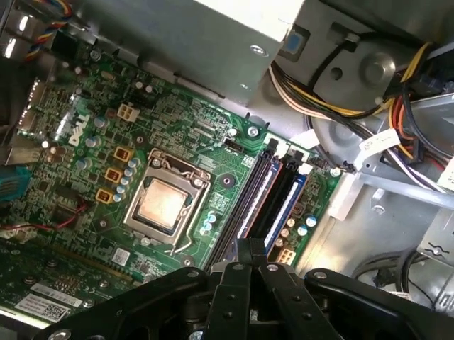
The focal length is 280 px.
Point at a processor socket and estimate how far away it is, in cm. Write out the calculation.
Pixel: (164, 202)
Edge pixels: (150, 237), (184, 161)
Span in pixels = √((184 − 150)² + (237 − 161)²) = 83 px
True span ≈ 6.6 cm
Depth = focal length × true span ÷ span in pixels = 280 × 6.6 ÷ 83 = 22.3 cm
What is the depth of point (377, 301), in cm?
9.1
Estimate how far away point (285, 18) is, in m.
0.072
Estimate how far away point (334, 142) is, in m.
0.228
